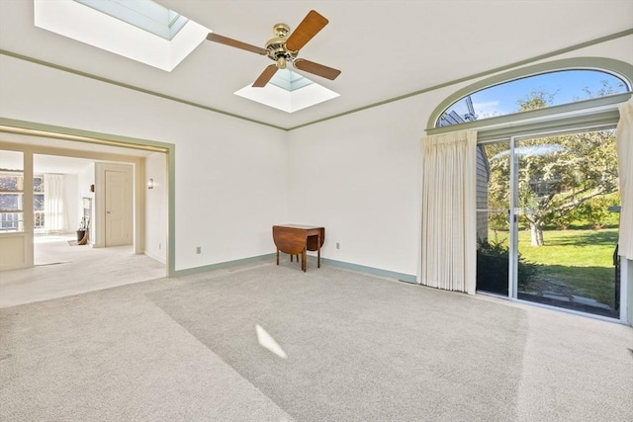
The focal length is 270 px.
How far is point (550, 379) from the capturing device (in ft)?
5.83

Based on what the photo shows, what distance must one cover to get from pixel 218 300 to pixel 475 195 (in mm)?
3335

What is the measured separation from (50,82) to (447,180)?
4.80m

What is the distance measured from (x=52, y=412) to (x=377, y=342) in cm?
208

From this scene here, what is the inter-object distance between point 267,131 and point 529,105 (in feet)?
13.3

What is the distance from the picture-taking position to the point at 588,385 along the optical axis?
1.73m

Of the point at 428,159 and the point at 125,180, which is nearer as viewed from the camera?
the point at 428,159

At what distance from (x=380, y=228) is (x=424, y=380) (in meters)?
2.63

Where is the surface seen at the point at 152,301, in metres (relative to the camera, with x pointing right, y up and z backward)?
(-1.86, -1.04, -3.09)

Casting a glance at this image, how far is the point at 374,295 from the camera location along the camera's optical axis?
11.1 ft

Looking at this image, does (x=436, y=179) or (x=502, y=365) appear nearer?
(x=502, y=365)

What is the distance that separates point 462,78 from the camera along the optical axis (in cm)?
338

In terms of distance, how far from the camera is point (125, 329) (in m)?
2.42

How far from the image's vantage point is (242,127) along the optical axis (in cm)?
489

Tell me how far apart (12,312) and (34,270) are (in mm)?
2380

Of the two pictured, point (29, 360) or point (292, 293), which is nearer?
point (29, 360)

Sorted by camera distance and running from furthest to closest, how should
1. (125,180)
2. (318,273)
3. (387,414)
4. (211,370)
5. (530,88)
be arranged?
(125,180) > (318,273) > (530,88) > (211,370) > (387,414)

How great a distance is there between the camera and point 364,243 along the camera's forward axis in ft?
14.5

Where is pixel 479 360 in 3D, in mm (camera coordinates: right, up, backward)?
(1189, -1092, -1982)

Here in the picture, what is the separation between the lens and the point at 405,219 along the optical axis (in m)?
3.95

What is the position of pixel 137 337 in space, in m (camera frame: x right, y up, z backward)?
(-1.50, -1.07, -2.28)

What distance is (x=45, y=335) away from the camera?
7.52 feet

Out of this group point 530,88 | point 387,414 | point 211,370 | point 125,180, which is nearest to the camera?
point 387,414
